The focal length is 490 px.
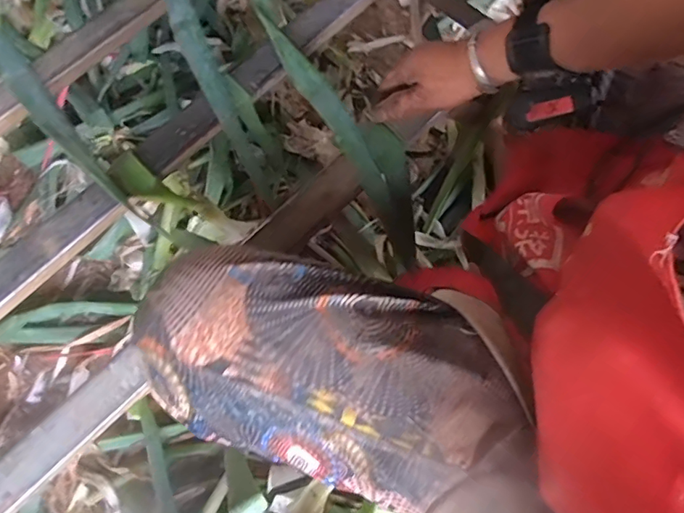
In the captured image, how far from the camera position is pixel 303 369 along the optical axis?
0.306m

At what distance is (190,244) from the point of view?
0.462 meters

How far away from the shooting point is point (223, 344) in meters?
0.298

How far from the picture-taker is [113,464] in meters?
0.708

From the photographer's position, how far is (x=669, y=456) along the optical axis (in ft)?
0.700

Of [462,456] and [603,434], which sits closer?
[603,434]

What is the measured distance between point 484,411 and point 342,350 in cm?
10.5

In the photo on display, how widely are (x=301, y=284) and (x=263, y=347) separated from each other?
1.97 inches

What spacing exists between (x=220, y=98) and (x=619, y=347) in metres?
0.427

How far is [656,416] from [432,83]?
32.4cm

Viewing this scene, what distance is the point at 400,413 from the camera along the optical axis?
315 mm

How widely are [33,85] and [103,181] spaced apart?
0.485 feet

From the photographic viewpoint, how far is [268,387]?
301 mm

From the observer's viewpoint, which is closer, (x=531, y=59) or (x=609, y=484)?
(x=609, y=484)

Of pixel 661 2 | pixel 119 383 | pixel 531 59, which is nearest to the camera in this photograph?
pixel 661 2

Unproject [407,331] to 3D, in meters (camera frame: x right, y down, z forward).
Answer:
(0.046, 0.052, 0.346)

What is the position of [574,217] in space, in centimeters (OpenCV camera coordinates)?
(17.2, -2.9, 36.2)

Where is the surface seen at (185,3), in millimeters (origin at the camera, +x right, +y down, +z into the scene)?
(-167, -270, 519)

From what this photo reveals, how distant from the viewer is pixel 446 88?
44.0 cm

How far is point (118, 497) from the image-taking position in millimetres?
699

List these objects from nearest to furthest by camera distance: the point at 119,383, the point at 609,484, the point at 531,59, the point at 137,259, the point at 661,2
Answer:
the point at 609,484 → the point at 661,2 → the point at 531,59 → the point at 119,383 → the point at 137,259

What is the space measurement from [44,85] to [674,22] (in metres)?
0.584

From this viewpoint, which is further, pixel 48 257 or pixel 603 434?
pixel 48 257
